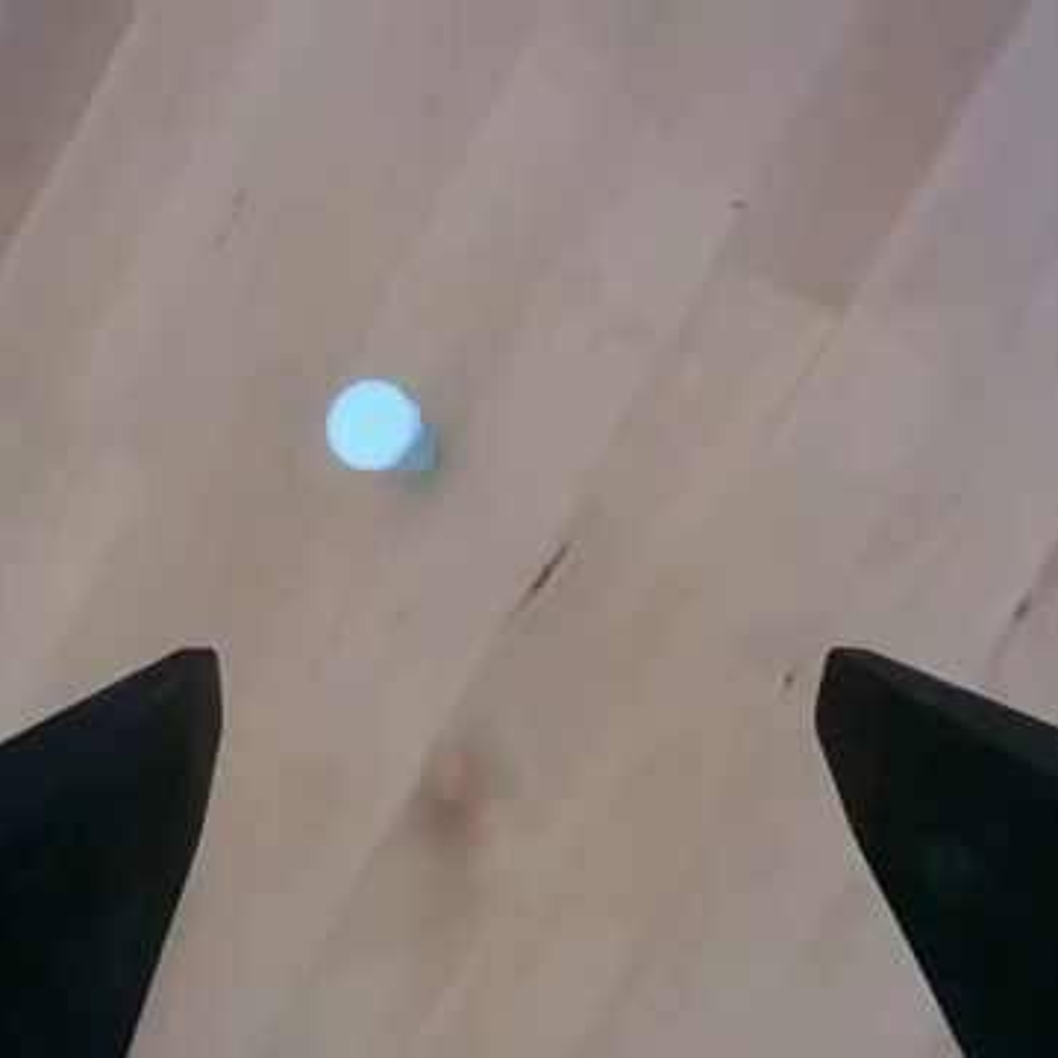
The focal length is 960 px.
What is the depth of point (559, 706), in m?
0.33
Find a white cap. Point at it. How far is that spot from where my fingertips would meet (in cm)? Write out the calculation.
Where the fingertips would meet: pixel (516, 704), depth ≈ 11.0 cm
White cap: pixel (377, 427), depth ≈ 28.0 cm
Forward = object depth - fingertip depth = 28.0 - 11.0 = 17.0 cm
Right of the fingertips ≈ -2.5 cm
Down from the fingertips ≈ -5.2 cm
Straight-line distance = √(forward² + right² + down²) = √(17.0² + (-2.5)² + (-5.2)²) = 18.0 cm
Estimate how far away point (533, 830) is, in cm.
33.0
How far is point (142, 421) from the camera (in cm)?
35.7
